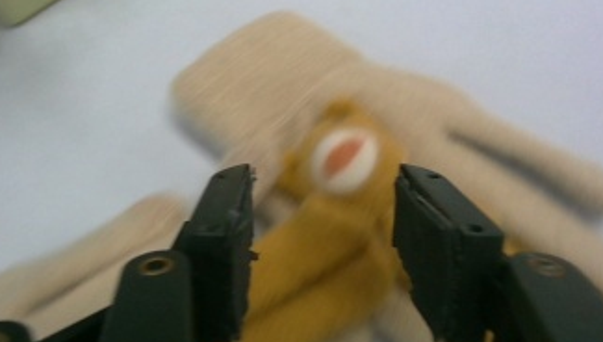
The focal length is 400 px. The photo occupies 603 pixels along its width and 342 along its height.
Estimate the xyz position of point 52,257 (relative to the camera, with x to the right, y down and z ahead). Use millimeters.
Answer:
(-91, 32, 144)

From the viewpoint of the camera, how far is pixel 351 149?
0.479 ft

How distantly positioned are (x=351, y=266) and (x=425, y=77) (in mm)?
100

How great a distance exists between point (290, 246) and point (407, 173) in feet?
0.17

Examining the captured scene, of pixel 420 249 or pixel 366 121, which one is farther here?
pixel 366 121

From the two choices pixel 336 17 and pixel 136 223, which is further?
pixel 336 17

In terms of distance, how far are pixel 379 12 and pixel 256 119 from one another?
9.4 centimetres

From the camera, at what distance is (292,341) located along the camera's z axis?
0.12m

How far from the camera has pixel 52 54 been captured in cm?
21.5

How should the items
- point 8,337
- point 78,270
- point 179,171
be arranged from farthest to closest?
point 179,171
point 78,270
point 8,337

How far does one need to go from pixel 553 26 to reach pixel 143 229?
8.34 inches

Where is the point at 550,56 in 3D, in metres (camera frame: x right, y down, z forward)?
(0.117, -0.054, 0.192)

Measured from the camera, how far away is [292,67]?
0.19 meters

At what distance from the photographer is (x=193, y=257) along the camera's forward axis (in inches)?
2.75

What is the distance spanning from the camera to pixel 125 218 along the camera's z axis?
0.15 m

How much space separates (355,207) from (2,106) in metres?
0.18

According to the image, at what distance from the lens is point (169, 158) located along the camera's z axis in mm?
177

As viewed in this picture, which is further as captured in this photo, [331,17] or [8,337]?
[331,17]

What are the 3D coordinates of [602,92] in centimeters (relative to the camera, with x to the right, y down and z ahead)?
(13.2, -3.5, 17.9)

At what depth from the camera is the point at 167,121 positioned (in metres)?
0.19

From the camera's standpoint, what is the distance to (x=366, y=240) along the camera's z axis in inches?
5.17

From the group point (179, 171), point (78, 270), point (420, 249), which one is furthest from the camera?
point (179, 171)

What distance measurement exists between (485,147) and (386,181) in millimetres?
54
